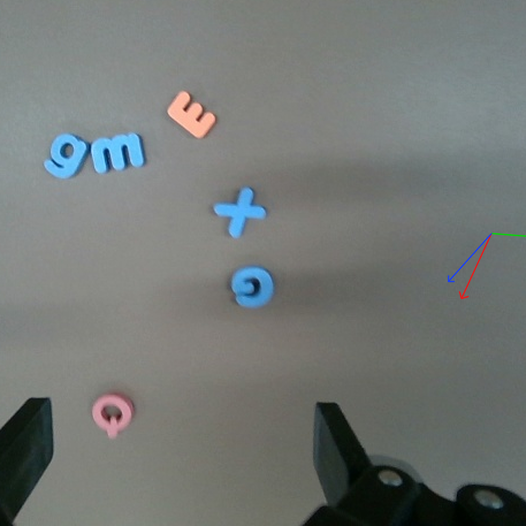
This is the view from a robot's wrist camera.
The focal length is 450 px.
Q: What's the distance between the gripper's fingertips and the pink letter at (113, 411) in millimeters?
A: 237 millimeters
